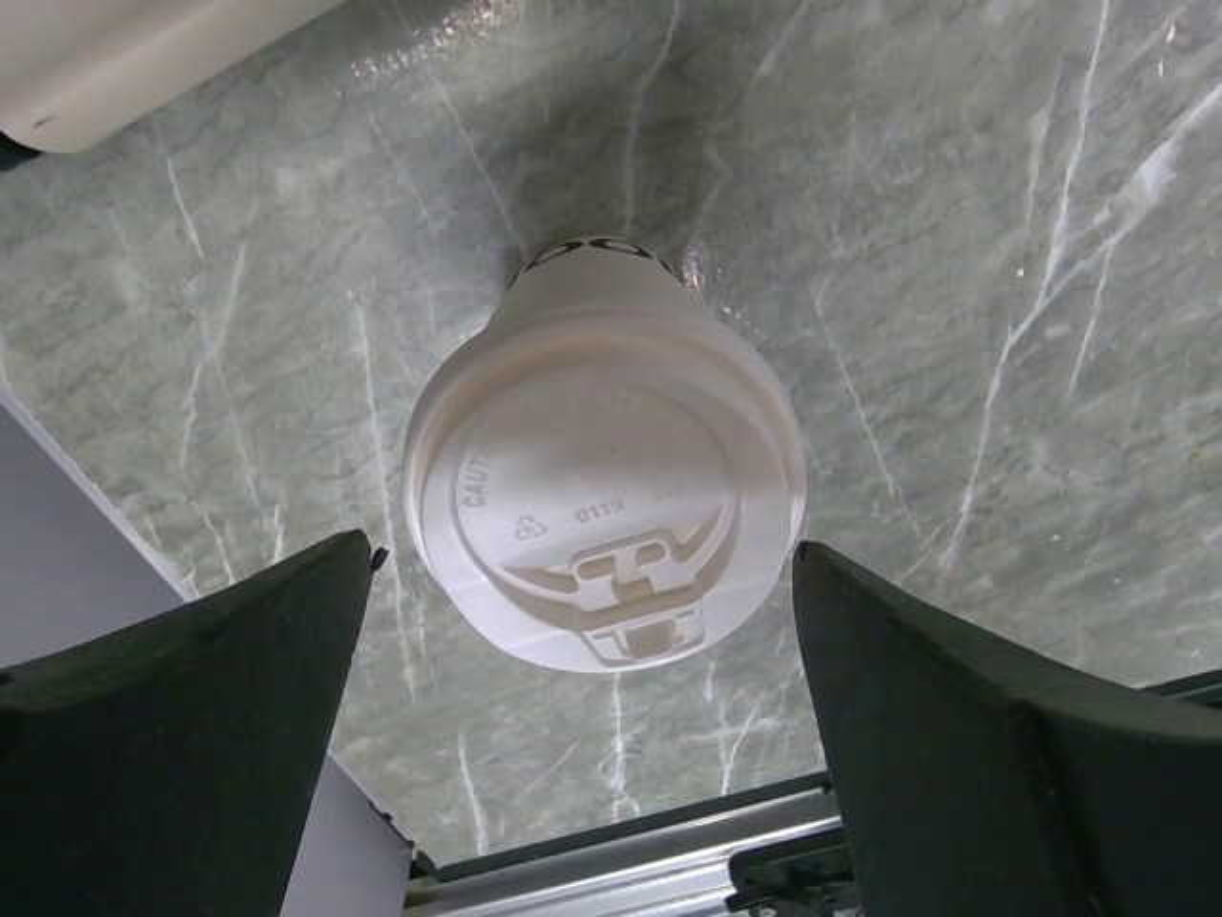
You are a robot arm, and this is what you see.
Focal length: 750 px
Compared to 200mm, is the white cup at (604, 463) wider? Answer yes or no.
No.
